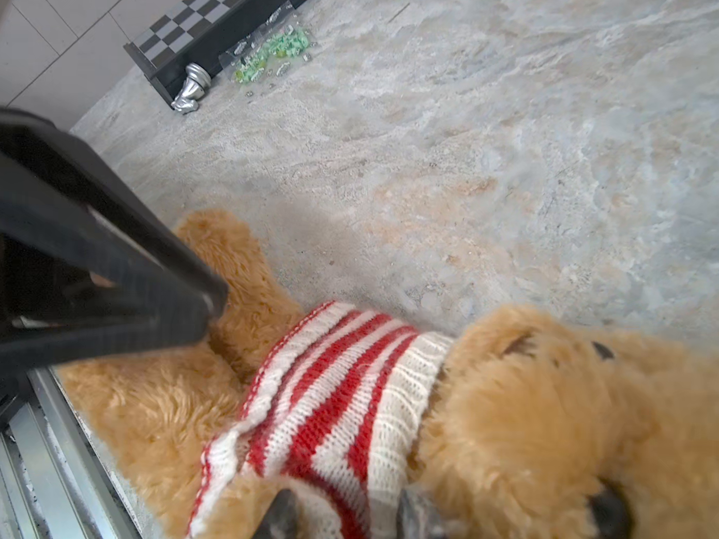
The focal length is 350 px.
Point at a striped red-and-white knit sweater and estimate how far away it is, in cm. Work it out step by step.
Position in the image: (336, 399)
Edge pixels: (227, 429), (406, 465)
Apparent size = √((406 - 227)² + (465 - 429)²) = 183 px
Actual size ≈ 6.2 cm
Depth = focal length · actual size / apparent size = 350 · 6.2 / 183 = 11.9 cm
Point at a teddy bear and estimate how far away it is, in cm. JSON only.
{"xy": [582, 488], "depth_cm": 8.0}
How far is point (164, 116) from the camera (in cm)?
43.5
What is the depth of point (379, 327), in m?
0.154
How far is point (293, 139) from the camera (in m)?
0.340
